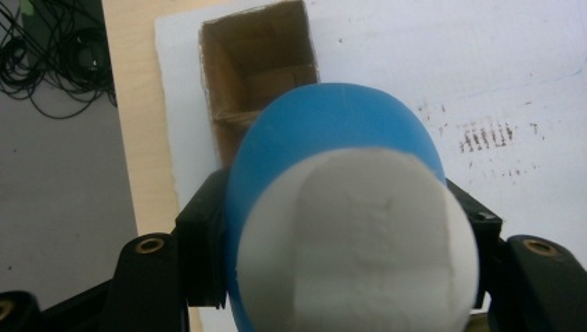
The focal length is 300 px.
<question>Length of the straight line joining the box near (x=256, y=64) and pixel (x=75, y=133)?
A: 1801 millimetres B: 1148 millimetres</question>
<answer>B: 1148 millimetres</answer>
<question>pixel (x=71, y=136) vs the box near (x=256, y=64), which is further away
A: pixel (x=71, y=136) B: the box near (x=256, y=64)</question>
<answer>A: pixel (x=71, y=136)</answer>
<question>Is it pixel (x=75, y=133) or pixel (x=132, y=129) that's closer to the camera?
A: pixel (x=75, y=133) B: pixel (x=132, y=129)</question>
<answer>B: pixel (x=132, y=129)</answer>
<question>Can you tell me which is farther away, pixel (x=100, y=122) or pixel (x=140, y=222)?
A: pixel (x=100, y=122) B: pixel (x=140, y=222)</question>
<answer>A: pixel (x=100, y=122)</answer>
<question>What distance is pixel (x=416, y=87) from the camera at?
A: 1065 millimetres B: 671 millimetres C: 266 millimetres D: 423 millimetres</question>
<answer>D: 423 millimetres</answer>
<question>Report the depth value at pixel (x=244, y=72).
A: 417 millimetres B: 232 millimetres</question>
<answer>A: 417 millimetres</answer>
